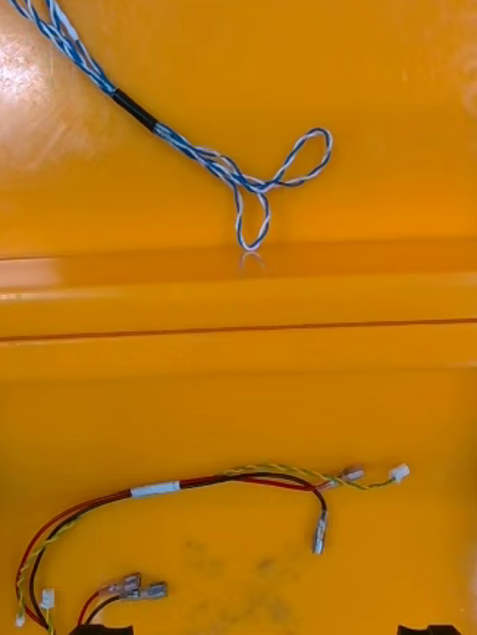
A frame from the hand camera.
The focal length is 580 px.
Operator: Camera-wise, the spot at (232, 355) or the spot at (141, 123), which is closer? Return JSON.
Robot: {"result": "spot at (232, 355)"}
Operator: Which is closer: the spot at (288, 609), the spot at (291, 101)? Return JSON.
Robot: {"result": "spot at (291, 101)"}
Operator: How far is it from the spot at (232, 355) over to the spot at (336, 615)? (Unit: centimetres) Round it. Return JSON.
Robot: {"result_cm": 17}
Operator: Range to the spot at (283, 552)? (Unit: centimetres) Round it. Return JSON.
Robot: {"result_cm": 27}
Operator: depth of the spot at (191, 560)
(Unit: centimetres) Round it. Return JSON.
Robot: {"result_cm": 27}
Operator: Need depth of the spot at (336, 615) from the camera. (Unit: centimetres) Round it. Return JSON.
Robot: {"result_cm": 27}
